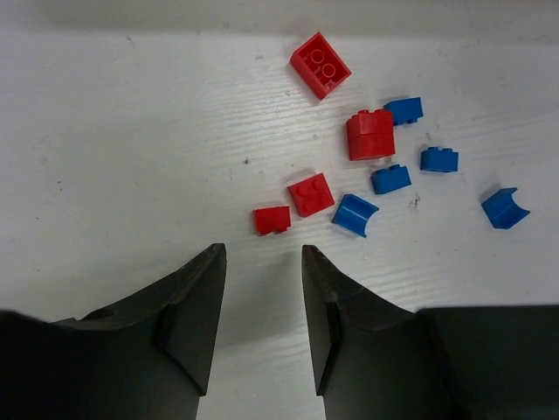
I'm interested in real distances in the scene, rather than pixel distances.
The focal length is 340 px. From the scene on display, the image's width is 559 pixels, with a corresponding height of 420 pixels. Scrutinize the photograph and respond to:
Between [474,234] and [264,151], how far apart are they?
11.9 centimetres

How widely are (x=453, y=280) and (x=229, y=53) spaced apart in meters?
0.159

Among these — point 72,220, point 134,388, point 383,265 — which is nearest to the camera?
point 134,388

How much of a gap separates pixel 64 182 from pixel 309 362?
139 millimetres

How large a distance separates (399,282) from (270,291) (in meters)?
0.066

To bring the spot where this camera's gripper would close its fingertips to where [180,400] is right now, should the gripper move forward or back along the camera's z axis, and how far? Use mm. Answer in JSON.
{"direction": "back", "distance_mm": 68}

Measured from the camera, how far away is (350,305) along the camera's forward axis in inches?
3.15

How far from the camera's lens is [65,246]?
147 mm

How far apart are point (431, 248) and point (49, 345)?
17.2 centimetres

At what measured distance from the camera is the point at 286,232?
162mm

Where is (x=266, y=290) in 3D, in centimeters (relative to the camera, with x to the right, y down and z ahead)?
(-0.7, 3.5, 16.2)

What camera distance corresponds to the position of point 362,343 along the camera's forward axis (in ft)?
0.151

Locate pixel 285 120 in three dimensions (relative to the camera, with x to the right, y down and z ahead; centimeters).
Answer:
(0.2, -4.4, 16.1)

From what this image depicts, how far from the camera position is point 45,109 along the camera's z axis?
0.144 m

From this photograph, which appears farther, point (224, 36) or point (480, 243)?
point (480, 243)

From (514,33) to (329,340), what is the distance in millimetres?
199

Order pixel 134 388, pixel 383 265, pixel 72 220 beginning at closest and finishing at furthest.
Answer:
pixel 134 388 → pixel 72 220 → pixel 383 265

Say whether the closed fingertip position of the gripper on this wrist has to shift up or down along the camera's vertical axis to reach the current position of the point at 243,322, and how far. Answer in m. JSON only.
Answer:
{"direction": "down", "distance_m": 0.034}

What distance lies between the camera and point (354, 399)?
0.064 metres

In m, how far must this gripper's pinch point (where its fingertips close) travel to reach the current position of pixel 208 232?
0.030

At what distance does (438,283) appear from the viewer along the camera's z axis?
0.580ft

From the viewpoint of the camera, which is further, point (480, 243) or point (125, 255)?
point (480, 243)

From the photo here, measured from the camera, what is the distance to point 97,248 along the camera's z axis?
0.488 feet

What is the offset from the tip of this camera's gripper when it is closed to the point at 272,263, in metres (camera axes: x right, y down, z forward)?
(0.002, 0.007, 0.012)

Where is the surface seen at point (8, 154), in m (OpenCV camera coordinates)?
(-0.115, -0.025, 0.142)

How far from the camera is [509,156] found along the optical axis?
0.596 ft

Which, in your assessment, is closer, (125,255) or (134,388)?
(134,388)
